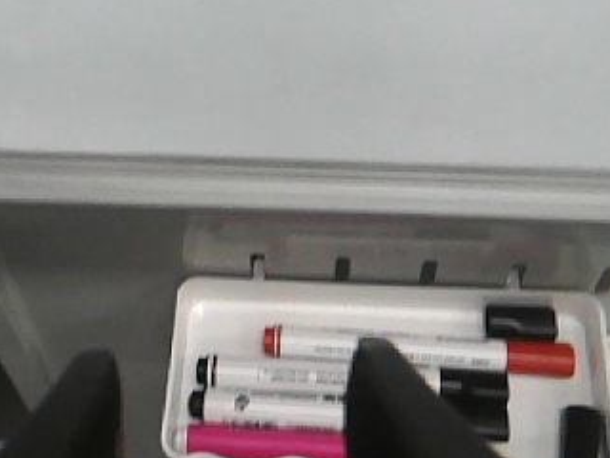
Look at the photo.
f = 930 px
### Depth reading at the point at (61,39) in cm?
Around 29.9 centimeters.

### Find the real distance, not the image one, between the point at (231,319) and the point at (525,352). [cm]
That's roughly 13.6 centimeters.

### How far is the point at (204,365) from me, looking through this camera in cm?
It's roughly 43.8 centimeters from the lens.

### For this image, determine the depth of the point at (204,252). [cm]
The camera is 42.9 centimeters from the point at (204,252).

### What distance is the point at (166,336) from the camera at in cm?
Maybe 50.1 centimeters.

